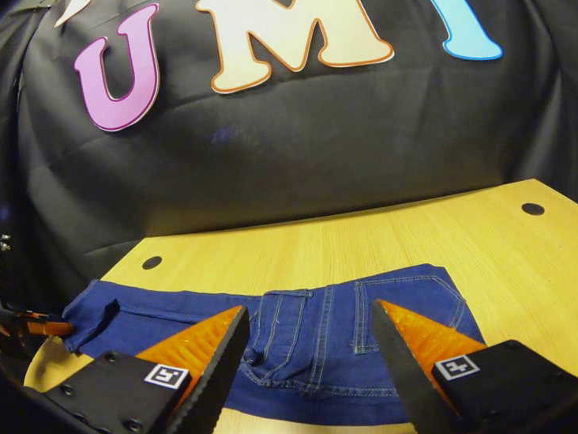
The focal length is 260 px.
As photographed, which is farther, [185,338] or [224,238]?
[224,238]

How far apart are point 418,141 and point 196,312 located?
518 mm

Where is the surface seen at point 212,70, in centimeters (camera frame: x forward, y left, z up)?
(38.5, 15.0, 30.7)

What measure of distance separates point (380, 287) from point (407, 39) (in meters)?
0.505

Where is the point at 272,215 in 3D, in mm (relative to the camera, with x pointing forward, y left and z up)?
(547, 35, 4)

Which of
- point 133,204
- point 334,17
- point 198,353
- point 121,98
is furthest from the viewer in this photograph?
point 133,204

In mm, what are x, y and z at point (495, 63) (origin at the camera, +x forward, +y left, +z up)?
(310, -457, 381)

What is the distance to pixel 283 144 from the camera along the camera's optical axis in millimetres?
452

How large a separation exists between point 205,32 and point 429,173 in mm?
574

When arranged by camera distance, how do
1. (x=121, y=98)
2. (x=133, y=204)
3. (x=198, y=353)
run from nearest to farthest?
(x=198, y=353)
(x=121, y=98)
(x=133, y=204)

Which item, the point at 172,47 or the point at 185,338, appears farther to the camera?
the point at 172,47

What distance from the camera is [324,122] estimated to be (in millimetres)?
426

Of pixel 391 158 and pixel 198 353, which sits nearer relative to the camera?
pixel 198 353

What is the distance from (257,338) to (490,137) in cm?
62.2

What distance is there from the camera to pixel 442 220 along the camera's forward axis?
1.389 ft

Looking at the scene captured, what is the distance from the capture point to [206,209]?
55.1cm

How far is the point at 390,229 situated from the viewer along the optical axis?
1.455ft

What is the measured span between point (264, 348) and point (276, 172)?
35.7 cm

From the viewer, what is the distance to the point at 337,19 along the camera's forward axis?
33.0cm

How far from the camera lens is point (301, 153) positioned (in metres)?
0.460

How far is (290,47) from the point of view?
361 millimetres

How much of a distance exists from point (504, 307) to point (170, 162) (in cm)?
64.2

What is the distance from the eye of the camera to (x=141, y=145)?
1.535 ft
